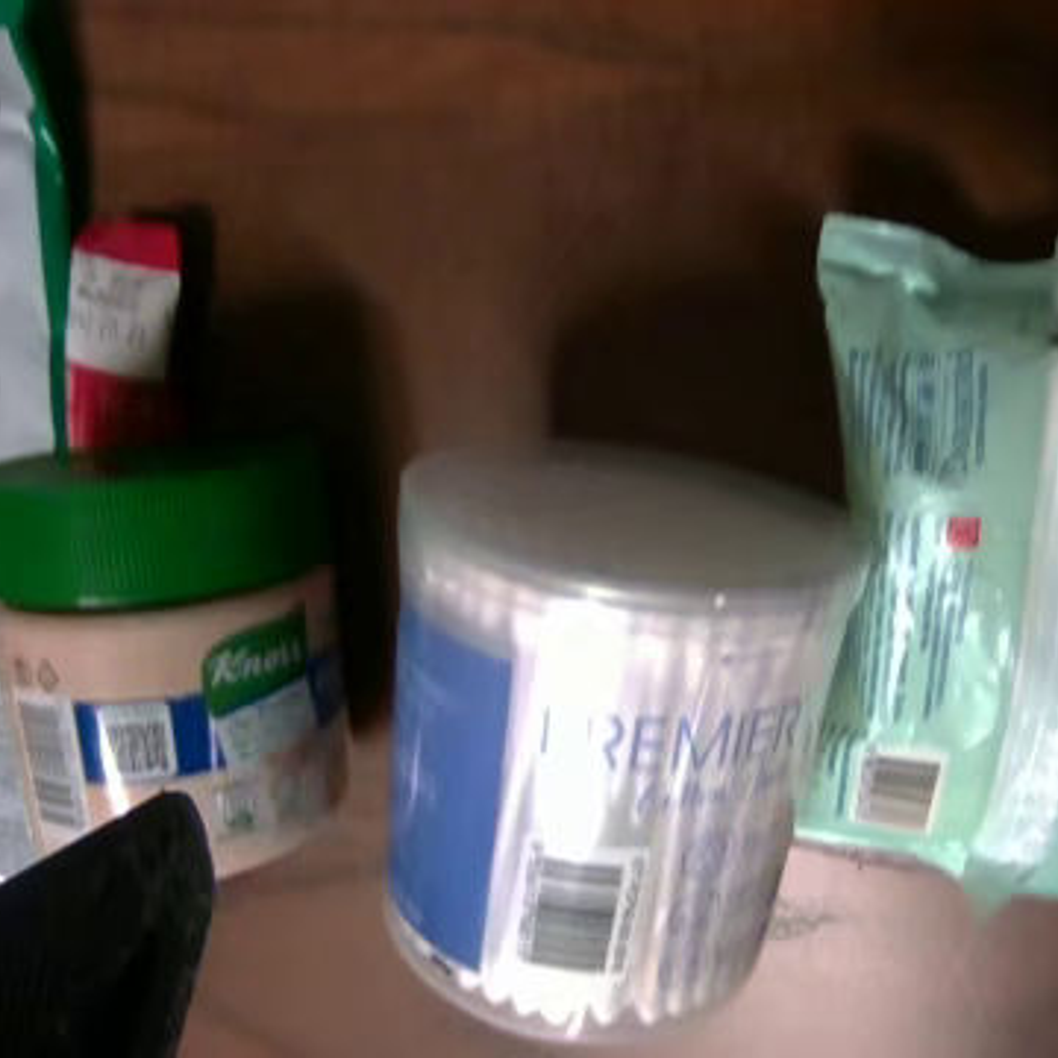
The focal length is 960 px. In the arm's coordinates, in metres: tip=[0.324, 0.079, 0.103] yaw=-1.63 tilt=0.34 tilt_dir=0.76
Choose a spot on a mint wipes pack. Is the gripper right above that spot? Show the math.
Mint wipes pack: at (1050, 380)
Going straight down, the gripper lands at: (703, 712)
Offset right in the image ~ 0.047 m
Offset up in the image ~ 0.046 m
Image right, in the arm's axes = (cos(yaw), sin(yaw)) = (cos(-1.63), sin(-1.63)) = (-0.059, -0.998)
Image up, in the arm's axes = (-sin(yaw), cos(yaw)) = (0.998, -0.059)
Move = offset right * image right + offset up * image up = 0.047 * (-0.059, -0.998) + 0.046 * (0.998, -0.059) = (0.043, -0.050) m
New position = tip + move = (0.324, 0.079) + (0.043, -0.050) = (0.367, 0.029) m
Length of the move = sqrt(0.043**2 + (-0.050)**2) = 0.066 m
Lined up (within 0.02 m)? 0.066 >= 0.02, so no
